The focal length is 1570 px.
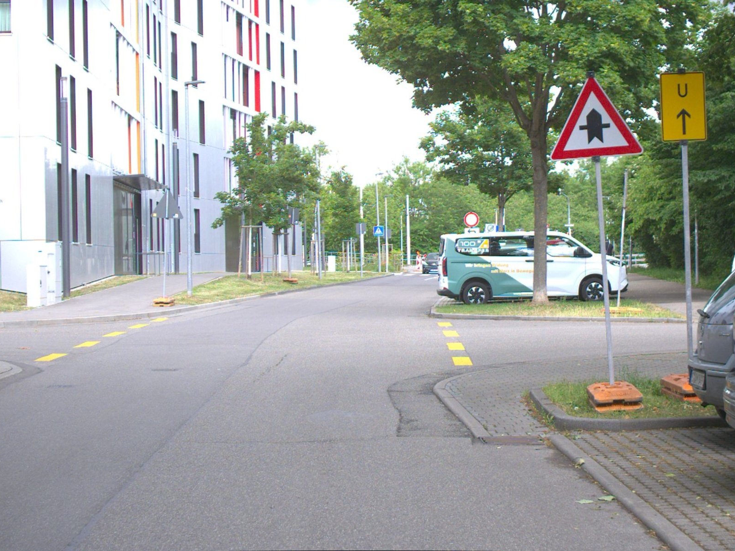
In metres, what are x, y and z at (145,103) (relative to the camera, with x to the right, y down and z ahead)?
(-8.82, -6.79, 62.44)

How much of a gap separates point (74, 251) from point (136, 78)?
19965mm

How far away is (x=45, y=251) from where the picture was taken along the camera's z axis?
4299 cm

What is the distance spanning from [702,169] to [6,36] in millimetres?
19068

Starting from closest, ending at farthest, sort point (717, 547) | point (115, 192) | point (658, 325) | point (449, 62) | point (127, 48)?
point (717, 547)
point (658, 325)
point (449, 62)
point (115, 192)
point (127, 48)

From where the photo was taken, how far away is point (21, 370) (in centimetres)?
2031

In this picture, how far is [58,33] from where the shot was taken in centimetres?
4313

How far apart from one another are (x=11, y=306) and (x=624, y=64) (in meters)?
15.5

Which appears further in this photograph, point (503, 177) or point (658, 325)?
point (503, 177)

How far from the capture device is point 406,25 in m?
33.5

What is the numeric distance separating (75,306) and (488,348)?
56.6ft

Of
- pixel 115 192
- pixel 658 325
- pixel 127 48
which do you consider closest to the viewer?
pixel 658 325

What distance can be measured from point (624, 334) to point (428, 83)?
10.6 m

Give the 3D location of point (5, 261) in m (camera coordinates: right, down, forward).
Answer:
(-9.90, -0.39, 42.97)

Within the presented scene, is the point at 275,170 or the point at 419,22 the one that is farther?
the point at 275,170

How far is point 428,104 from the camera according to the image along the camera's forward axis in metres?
37.9

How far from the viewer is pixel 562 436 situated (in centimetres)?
1313

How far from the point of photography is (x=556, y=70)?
32.5m

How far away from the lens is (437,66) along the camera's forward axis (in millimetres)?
33913

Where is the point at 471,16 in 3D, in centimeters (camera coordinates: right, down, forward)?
(222, -549, 3363)

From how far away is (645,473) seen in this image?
10755 mm

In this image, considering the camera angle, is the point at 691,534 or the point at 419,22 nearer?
the point at 691,534

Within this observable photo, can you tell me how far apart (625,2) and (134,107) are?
98.8 feet
